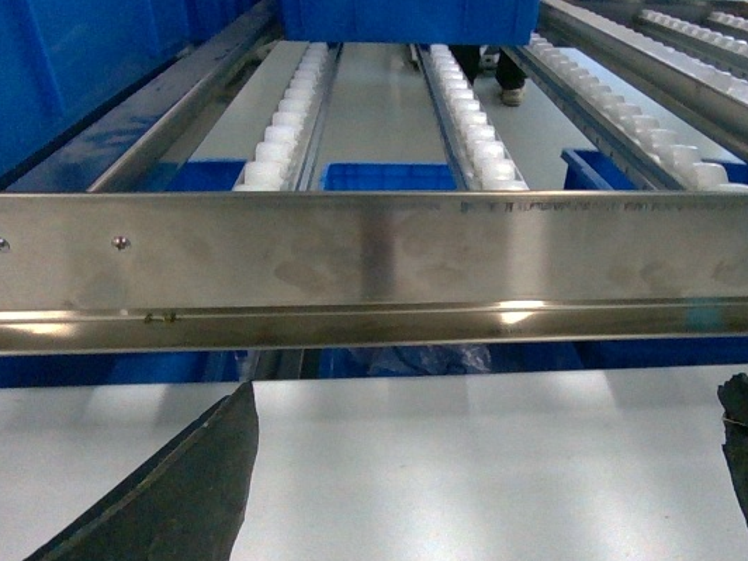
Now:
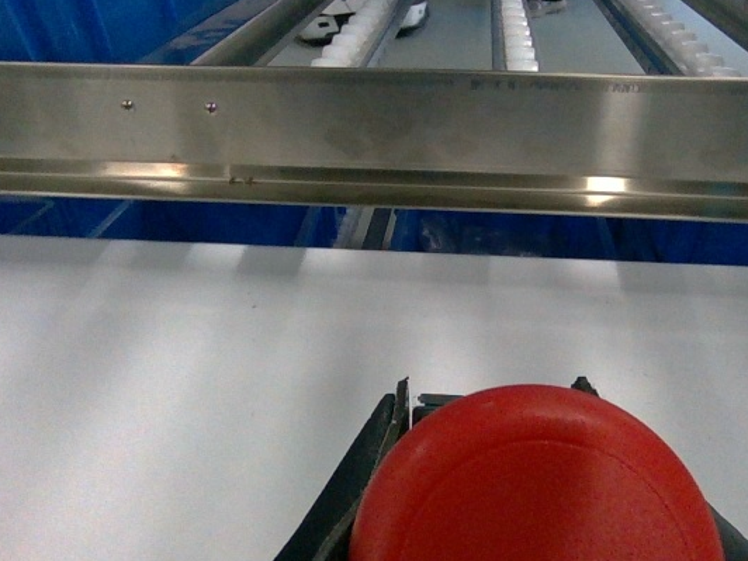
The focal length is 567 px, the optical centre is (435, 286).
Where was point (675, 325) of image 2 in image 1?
[683, 446]
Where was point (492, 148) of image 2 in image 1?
[484, 275]
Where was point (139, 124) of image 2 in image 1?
[17, 266]
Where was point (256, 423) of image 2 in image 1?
out of view
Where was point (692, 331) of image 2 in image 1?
[702, 451]
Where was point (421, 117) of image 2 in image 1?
[398, 245]
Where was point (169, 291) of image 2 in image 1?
[64, 460]
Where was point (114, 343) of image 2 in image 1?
out of view
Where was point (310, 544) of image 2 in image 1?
on the gripper
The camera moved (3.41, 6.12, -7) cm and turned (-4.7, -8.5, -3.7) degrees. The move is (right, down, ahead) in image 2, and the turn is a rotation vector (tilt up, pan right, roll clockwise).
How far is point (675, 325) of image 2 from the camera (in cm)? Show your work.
In image 1: (683, 446)
Lens distortion: small
Without the rotation = (683, 446) rotated by (4.7, 8.5, 3.7) degrees = (774, 427)
Shift in y = 427 − 325 = 102 px
Pixels from centre = 427 − 286 = 141 px
Depth = (focal length × move down − pixels from centre × move ahead) ÷ shift = (567 × 6.12 − 141 × (-7)) ÷ 102 = (3470.04 − (-987)) ÷ 102 = 4457.04 ÷ 102 = 43.7 cm
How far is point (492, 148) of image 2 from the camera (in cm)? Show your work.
In image 1: (484, 275)
Lens distortion: small
Without the rotation = (484, 275) rotated by (4.7, 8.5, 3.7) degrees = (573, 233)
Shift in y = 233 − 148 = 85 px
Pixels from centre = 233 − 286 = -53 px
Depth = (focal length × move down − pixels from centre × move ahead) ÷ shift = (567 × 6.12 − (-53) × (-7)) ÷ 85 = (3470.04 − 371) ÷ 85 = 3099.04 ÷ 85 = 36.5 cm
